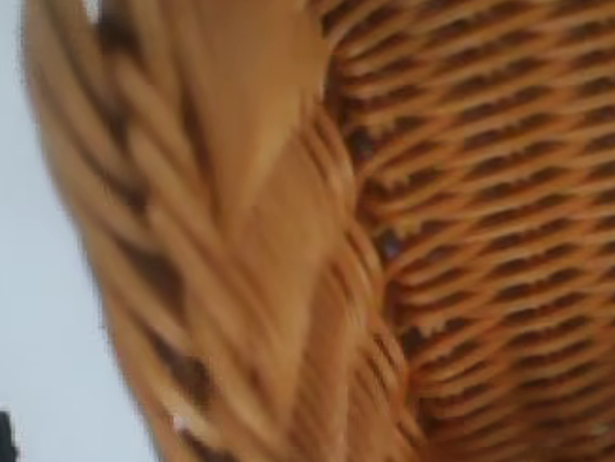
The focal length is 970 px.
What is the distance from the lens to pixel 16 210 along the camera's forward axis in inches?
7.73

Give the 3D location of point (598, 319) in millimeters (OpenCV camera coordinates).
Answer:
(60, 18, 197)

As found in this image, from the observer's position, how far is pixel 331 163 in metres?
0.173

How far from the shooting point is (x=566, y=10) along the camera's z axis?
17.7 cm

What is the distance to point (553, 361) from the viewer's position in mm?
197

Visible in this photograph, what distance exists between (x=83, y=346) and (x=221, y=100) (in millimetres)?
108

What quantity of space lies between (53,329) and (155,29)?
0.397 feet

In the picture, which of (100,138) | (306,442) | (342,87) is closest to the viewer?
(100,138)

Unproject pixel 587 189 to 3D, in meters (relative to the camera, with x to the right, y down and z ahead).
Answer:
(0.054, -0.008, 0.187)

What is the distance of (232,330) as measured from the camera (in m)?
0.104

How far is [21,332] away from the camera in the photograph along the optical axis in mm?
203

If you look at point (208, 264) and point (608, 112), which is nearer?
point (208, 264)

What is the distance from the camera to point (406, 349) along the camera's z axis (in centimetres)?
19.3

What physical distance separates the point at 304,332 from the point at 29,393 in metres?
0.089

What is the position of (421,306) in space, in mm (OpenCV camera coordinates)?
(22, 15, 190)

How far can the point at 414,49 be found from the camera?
0.176 metres

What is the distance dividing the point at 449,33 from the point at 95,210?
0.315 ft

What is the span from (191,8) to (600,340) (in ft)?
0.422

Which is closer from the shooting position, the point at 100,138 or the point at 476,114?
the point at 100,138

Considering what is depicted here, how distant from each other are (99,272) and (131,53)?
0.023 metres

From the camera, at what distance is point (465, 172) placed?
0.184 m

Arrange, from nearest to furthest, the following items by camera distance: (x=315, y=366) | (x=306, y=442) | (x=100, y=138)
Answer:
1. (x=100, y=138)
2. (x=306, y=442)
3. (x=315, y=366)

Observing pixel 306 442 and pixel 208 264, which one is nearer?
pixel 208 264
